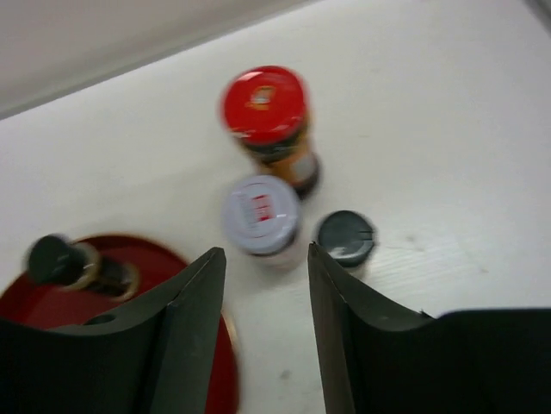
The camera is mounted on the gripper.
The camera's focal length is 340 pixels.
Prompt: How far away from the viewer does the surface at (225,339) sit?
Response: around 0.319 m

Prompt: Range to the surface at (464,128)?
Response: around 0.349 m

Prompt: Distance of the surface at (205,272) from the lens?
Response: around 0.116 m

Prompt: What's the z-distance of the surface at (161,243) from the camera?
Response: around 0.373 m

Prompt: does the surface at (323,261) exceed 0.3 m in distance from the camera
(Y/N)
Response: N

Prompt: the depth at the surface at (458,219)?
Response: around 0.319 m

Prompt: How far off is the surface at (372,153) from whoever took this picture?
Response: around 0.360 m

